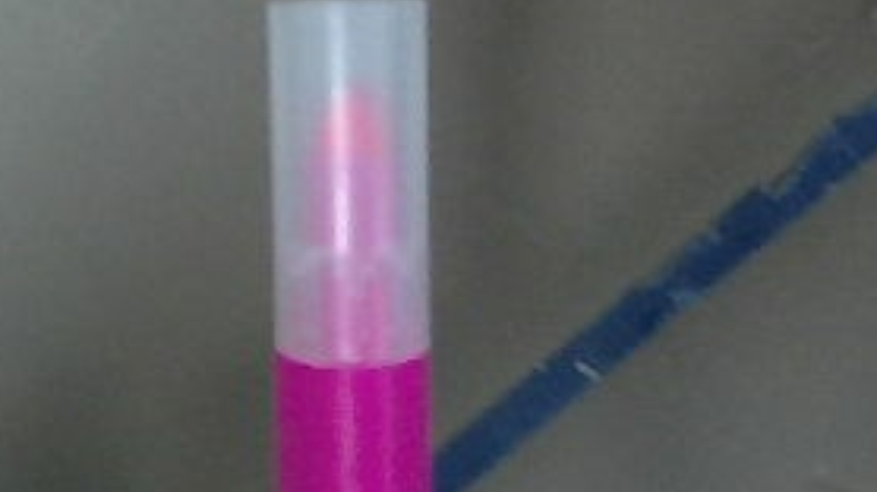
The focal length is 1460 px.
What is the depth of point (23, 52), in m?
0.258
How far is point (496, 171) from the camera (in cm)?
26.1
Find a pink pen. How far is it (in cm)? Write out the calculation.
Location: (345, 52)
Opposite edges: (282, 450), (427, 448)
Apparent size = √((427 − 282)² + (450 − 448)²) = 145 px
True size ≈ 1.4 cm
Depth = focal length × true size ÷ apparent size = 1460 × 1.4 ÷ 145 = 14.1 cm
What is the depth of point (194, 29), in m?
0.256
